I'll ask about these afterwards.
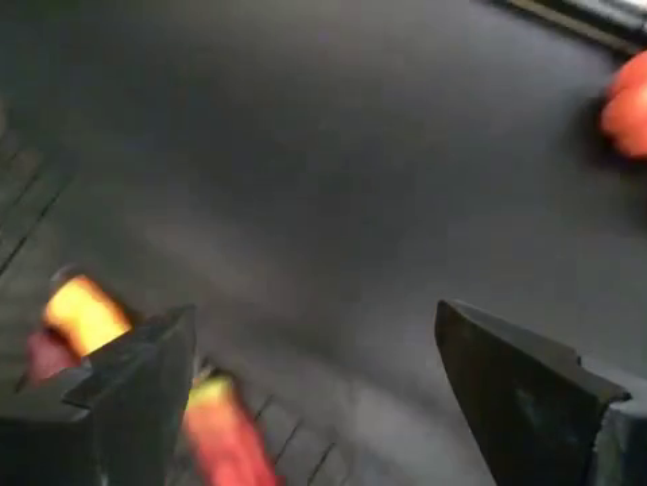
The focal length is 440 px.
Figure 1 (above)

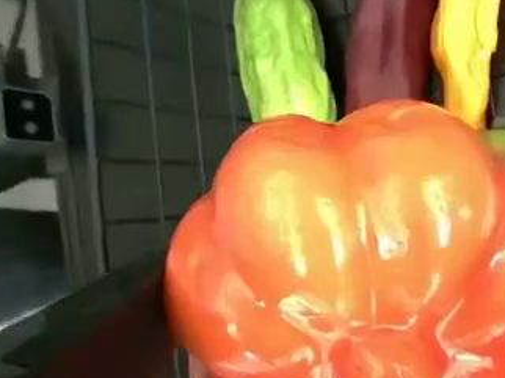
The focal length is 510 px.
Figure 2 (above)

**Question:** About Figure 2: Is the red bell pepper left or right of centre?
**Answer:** Right

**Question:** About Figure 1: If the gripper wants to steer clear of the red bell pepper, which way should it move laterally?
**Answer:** Right

